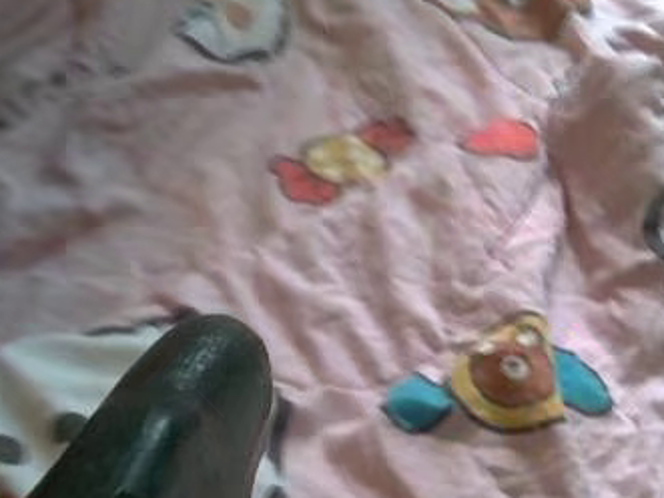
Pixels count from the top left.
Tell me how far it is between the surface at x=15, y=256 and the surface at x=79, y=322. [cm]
7.0 cm.
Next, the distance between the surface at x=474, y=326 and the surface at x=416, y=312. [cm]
3.9 cm.
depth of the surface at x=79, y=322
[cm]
50.4 cm.
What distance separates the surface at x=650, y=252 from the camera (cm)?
47.0 cm.
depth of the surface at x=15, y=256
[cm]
53.9 cm.
